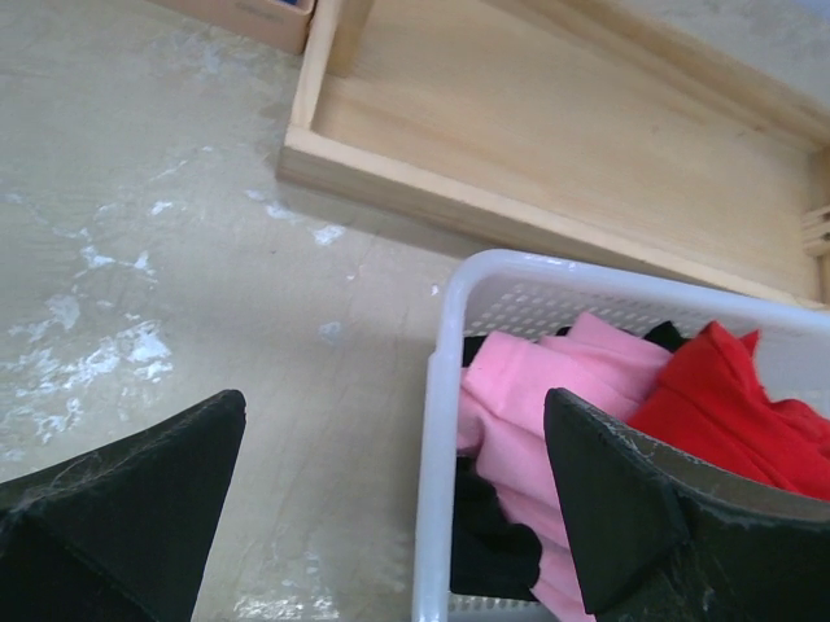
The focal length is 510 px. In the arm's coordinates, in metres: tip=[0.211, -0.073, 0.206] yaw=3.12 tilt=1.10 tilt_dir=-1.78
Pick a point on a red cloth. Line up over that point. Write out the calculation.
Red cloth: pixel (710, 408)
Spot straight below the gripper: (304, 418)
Gap right in the picture: about 0.156 m
Gap up in the picture: about 0.001 m
Picture right, in the arm's axes = (cos(yaw), sin(yaw)) = (cos(3.12), sin(3.12)) = (-1.000, 0.022)
Picture up, in the arm's axes = (-sin(yaw), cos(yaw)) = (-0.022, -1.000)
Move = gap right * picture right + gap up * picture up = 0.156 * (-1.000, 0.022) + 0.001 * (-0.022, -1.000) = (-0.156, 0.002) m
New position = tip + move = (0.211, -0.073) + (-0.156, 0.002) = (0.055, -0.071) m
Distance to move = sqrt((-0.156)^2 + 0.002^2) = 0.156 m
Already lined up (within 0.02 m)? 0.156 >= 0.02, so no
